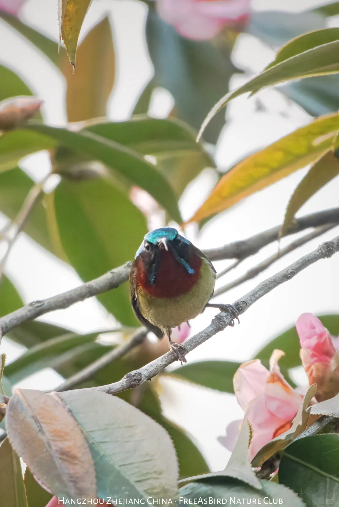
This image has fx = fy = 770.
As the crow flies, the bird perched on branch located at (171,284) to the surface at (28,417) is 14.9 cm.
Of the elongated green leaf located at (117,163) and the surface at (98,53), the more distant from the viewpoint is the surface at (98,53).
The distance from the camera to the bird perched on branch located at (171,284) is 37.8 cm.
The surface at (99,434) lies at roughly 24.2 cm from the camera.
